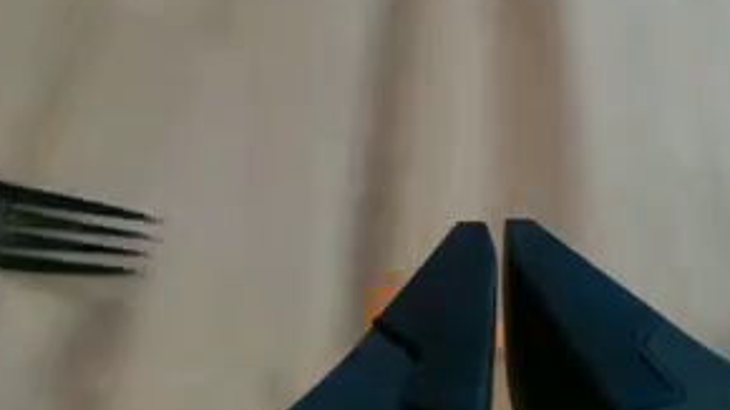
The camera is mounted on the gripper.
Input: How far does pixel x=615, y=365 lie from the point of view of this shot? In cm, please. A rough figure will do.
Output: About 7 centimeters.
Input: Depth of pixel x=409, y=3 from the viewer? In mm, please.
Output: About 309 millimeters.
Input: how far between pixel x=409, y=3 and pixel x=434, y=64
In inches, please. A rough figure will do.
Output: About 1 inch.
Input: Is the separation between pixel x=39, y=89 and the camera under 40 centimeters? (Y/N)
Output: Y.
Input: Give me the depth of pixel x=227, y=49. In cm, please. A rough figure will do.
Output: About 27 centimeters.
